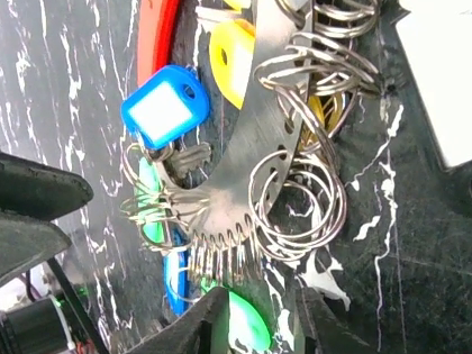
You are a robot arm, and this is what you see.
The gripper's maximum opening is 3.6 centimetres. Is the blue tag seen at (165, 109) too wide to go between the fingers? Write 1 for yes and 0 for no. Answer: 0
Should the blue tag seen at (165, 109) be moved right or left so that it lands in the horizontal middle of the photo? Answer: Right.
